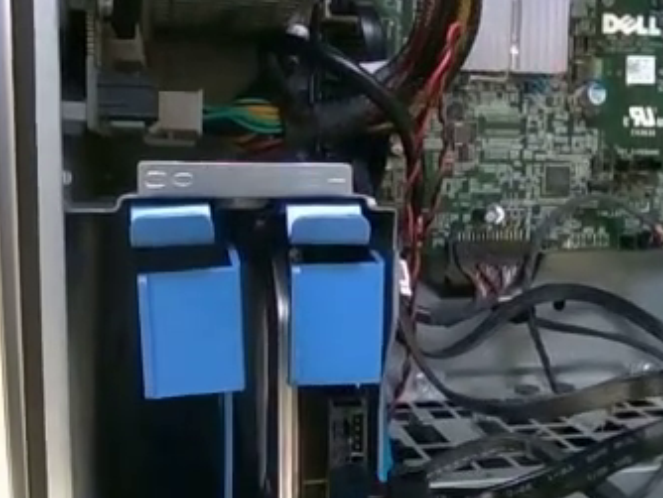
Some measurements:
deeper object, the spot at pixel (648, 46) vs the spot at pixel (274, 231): spot at pixel (648, 46)
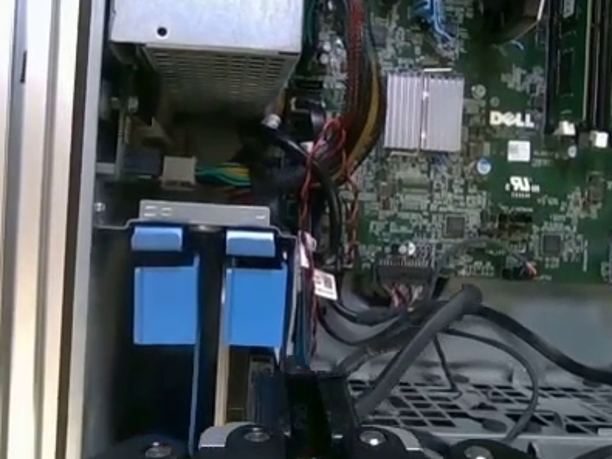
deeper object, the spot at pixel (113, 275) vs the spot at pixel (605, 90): spot at pixel (605, 90)
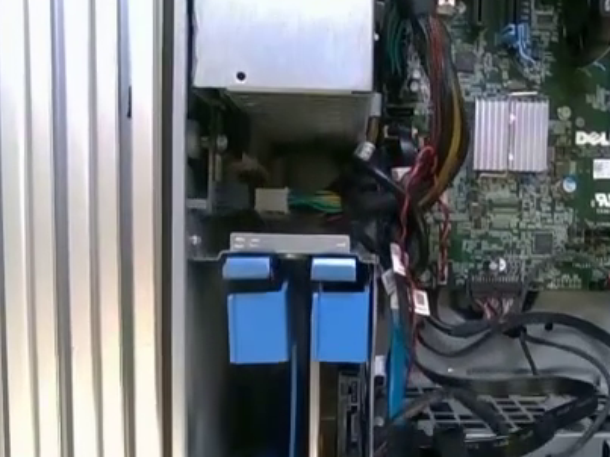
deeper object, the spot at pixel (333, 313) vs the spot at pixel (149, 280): spot at pixel (149, 280)
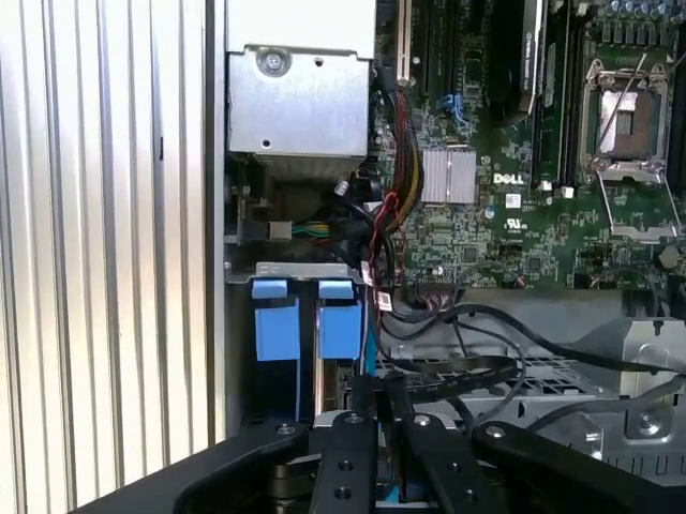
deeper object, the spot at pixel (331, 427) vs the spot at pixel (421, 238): spot at pixel (421, 238)
